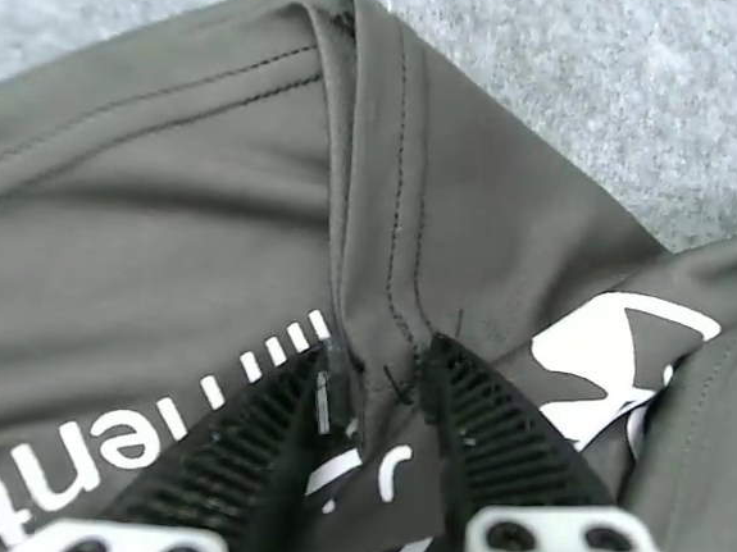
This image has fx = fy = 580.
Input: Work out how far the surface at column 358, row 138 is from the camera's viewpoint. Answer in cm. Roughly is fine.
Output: approximately 12 cm
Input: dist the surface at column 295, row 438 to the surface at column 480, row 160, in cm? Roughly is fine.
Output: approximately 8 cm
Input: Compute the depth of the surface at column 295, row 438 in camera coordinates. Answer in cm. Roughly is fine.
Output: approximately 10 cm
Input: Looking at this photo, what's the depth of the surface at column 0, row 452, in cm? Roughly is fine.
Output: approximately 11 cm
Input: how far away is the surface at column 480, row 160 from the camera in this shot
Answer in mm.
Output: approximately 136 mm
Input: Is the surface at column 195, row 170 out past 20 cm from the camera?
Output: no
